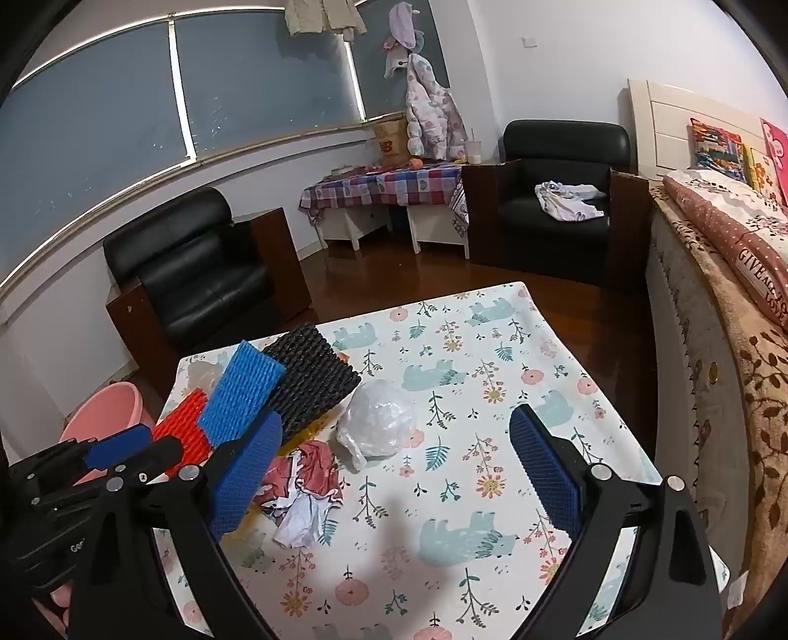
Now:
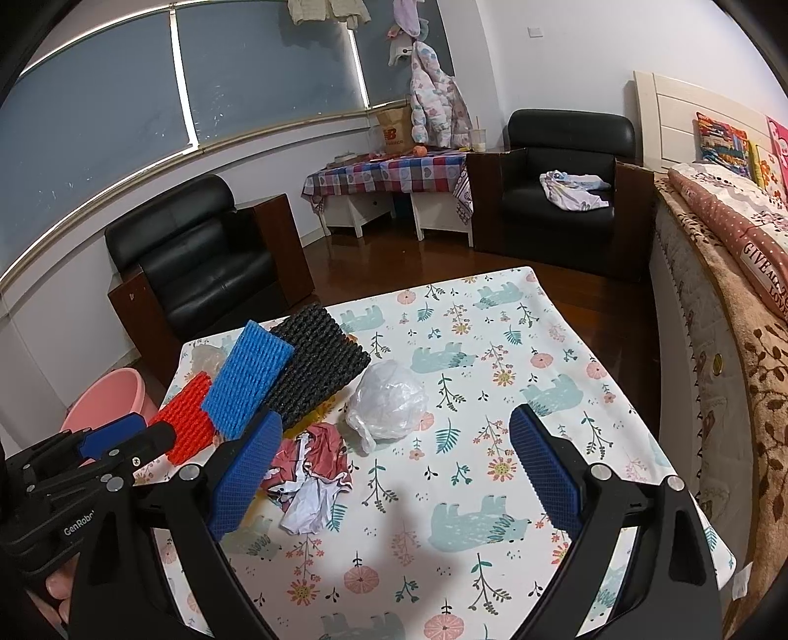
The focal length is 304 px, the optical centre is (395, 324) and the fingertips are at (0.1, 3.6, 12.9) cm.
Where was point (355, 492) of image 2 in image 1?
[346, 508]
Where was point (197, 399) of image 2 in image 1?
[193, 415]
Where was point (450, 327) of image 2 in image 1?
[441, 344]
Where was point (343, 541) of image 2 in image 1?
[334, 555]
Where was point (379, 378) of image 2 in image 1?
[369, 397]
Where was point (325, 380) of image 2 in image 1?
[316, 399]
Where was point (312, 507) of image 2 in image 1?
[304, 522]
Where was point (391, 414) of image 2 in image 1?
[381, 432]
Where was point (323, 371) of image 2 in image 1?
[314, 391]
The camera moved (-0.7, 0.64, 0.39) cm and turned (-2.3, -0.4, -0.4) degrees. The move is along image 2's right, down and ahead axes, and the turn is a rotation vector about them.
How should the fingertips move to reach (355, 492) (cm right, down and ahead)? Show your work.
Match in image 1: (346, 508)
Lens distortion: too large to triangulate
Depth by eye ≈ 20.0 cm
Right of the camera ≈ -3.0 cm
Down from the camera ≈ 12.5 cm
From the fingertips = (right, down, depth) - fingertips = (-3.0, 12.5, 20.0) - (0.1, 3.6, 12.9) = (-3.1, 8.9, 7.1) cm
Between the fingers? no
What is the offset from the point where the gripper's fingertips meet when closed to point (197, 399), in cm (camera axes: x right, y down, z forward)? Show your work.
Match in image 1: (193, 415)
Lens distortion: too large to triangulate
Depth by eye ≈ 25.3 cm
Right of the camera ≈ -20.0 cm
Down from the camera ≈ 7.5 cm
From the fingertips = (right, down, depth) - fingertips = (-20.0, 7.5, 25.3) - (0.1, 3.6, 12.9) = (-20.1, 3.9, 12.4) cm
Between the fingers? no
